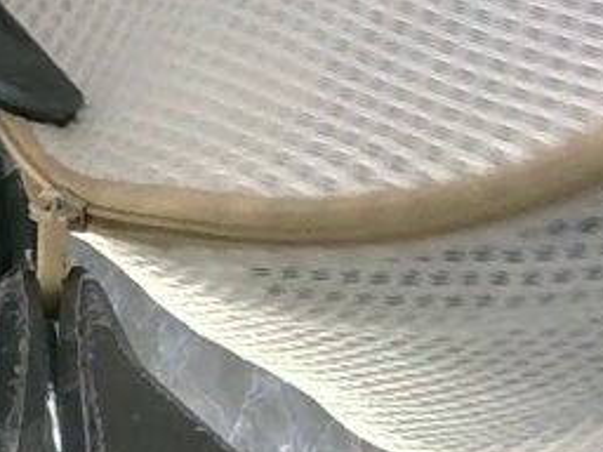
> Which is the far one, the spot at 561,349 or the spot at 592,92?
The spot at 561,349
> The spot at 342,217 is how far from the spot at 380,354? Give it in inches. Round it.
2 inches
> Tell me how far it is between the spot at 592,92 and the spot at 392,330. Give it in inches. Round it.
2 inches
